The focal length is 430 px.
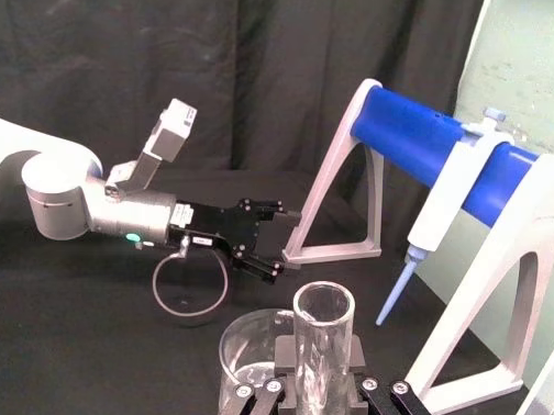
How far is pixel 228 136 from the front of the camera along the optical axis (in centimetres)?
92.1

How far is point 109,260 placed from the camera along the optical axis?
593 millimetres

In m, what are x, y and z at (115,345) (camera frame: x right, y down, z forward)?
(-0.173, 0.149, 0.467)

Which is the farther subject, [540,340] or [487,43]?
[487,43]

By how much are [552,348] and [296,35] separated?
0.770m

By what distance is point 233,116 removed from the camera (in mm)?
908

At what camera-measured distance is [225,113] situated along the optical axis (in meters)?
0.893

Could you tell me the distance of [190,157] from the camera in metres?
0.922

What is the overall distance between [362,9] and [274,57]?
0.197 m

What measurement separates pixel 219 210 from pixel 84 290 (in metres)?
0.201

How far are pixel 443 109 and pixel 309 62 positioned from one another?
0.321 meters

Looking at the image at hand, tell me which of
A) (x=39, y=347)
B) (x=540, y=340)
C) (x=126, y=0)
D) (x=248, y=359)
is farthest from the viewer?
(x=540, y=340)

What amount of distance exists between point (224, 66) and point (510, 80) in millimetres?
560

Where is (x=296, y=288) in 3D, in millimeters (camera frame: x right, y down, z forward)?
(27, 111, 597)

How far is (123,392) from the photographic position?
0.419 meters

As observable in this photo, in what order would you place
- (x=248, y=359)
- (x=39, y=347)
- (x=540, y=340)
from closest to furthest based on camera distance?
(x=248, y=359)
(x=39, y=347)
(x=540, y=340)

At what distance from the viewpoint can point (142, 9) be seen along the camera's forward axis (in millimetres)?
760

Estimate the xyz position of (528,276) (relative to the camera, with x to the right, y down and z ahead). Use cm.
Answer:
(23.5, 6.4, 39.8)

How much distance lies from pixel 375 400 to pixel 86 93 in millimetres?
812

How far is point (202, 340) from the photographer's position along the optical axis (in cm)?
48.9

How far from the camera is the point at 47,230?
472mm

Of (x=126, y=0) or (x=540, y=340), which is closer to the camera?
(x=126, y=0)

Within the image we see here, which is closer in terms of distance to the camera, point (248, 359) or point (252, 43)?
point (248, 359)
